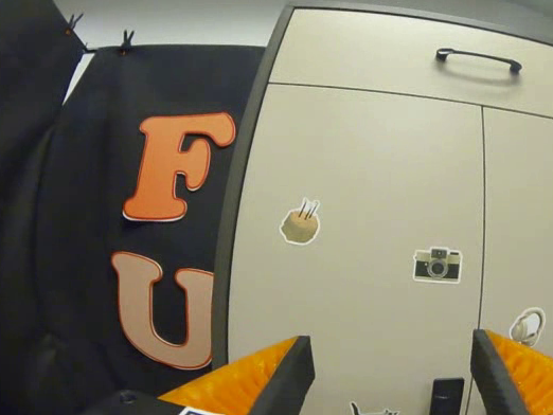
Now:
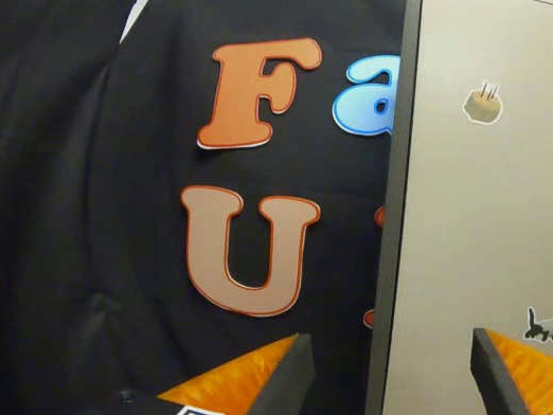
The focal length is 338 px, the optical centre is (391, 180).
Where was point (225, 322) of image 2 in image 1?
[157, 370]
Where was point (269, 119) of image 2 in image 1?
[184, 195]
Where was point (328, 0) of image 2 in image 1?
[248, 69]
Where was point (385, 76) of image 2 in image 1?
hidden
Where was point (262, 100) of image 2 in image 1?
[179, 175]
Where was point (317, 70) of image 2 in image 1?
[229, 147]
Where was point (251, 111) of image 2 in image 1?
[169, 187]
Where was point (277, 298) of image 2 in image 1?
[195, 355]
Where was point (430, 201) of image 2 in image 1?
[248, 312]
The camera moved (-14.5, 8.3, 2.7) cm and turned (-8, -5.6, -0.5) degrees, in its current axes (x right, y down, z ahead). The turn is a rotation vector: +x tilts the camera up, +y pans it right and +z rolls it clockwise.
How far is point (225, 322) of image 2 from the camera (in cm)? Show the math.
Same point in image 1: (157, 370)
Lens distortion: too large to triangulate
Depth ≈ 62.4 cm
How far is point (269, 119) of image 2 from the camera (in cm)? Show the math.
Same point in image 1: (184, 195)
Lens distortion: too large to triangulate
Depth ≈ 69.8 cm
